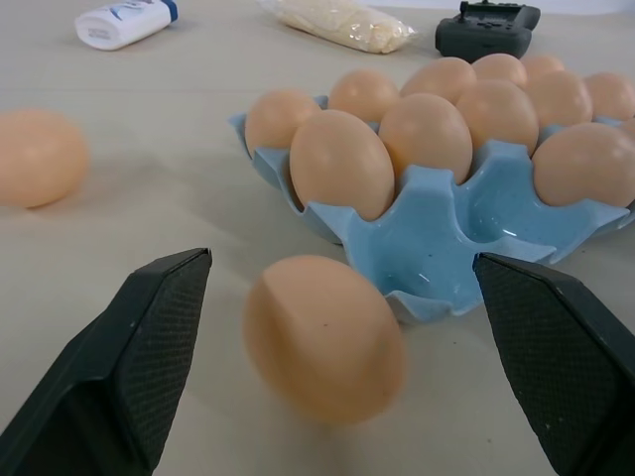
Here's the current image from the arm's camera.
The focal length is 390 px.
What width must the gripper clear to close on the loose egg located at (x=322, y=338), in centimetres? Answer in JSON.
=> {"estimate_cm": 4.8}
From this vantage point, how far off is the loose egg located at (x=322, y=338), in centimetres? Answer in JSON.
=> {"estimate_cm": 9.6}
